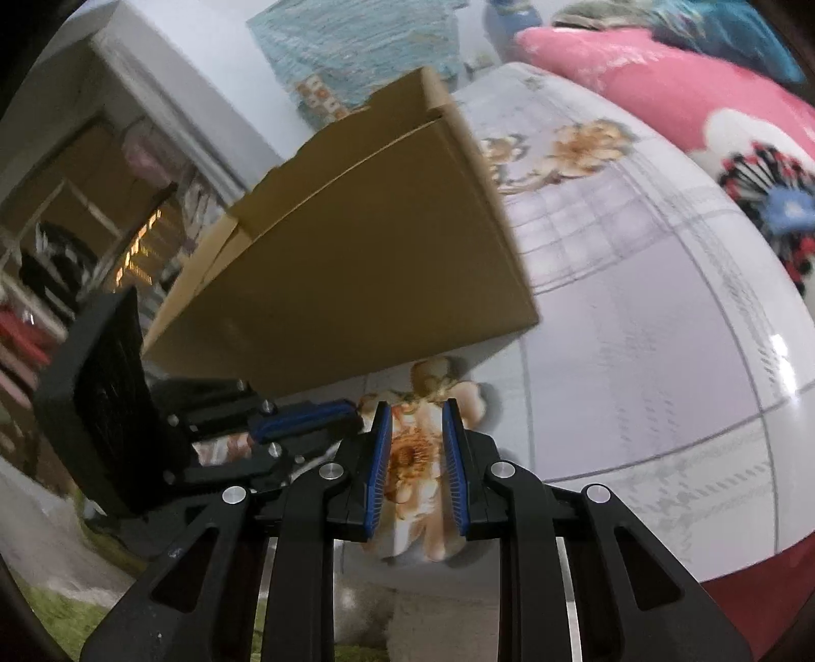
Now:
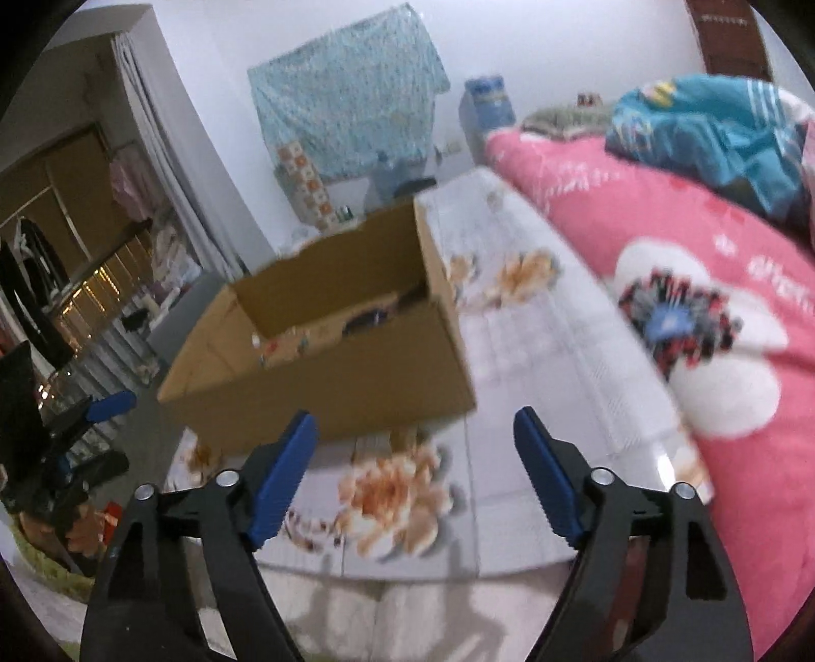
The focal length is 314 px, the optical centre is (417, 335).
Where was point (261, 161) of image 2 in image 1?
[281, 103]
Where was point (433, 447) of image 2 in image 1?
[474, 384]
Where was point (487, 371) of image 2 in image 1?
[552, 266]
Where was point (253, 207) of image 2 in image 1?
[279, 146]
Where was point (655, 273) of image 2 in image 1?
[756, 147]
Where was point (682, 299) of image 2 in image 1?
[799, 181]
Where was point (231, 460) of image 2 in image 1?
hidden
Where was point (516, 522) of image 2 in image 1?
hidden
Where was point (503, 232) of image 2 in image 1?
[550, 108]
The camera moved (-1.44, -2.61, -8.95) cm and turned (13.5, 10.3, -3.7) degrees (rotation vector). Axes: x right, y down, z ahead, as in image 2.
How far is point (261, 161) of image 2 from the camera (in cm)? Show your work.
Same point in image 1: (281, 103)
Lens distortion: too large to triangulate
Depth by eye ≈ 175.0 cm
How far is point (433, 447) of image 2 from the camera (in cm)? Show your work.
Same point in image 1: (474, 384)
Lens distortion: small
With the camera's turn undone = (474, 384) rotated by (-13.5, -10.3, 3.7) degrees = (413, 465)
Disparity in x = 413 - 433 = -20 px
Pixels from centre = 413 - 417 = -4 px
Depth = (focal length × move right - pixels from centre × move ahead) / disparity = (314 × (-1.44) - (-4) × (-8.95)) / (-20) = (-452.16 - 35.8) / (-20) = -487.96 / (-20) = 24.4 cm
